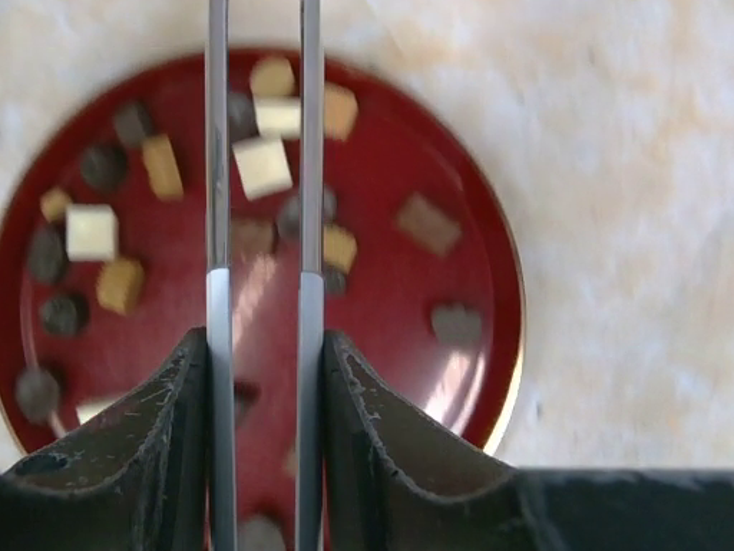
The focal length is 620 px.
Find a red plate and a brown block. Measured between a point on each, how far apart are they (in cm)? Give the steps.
Red plate: at (402, 157), depth: about 35.9 cm
Brown block: at (119, 281), depth: about 34.5 cm
Gap in the image plane: about 17.5 cm
Depth gap = 35.9 - 34.5 = 1.4 cm
Distance = sqrt(gap in the image plane^2 + depth gap^2) = sqrt(17.5^2 + 1.4^2) = 17.6 cm
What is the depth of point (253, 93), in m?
0.350
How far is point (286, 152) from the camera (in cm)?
35.1
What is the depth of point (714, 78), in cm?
34.9
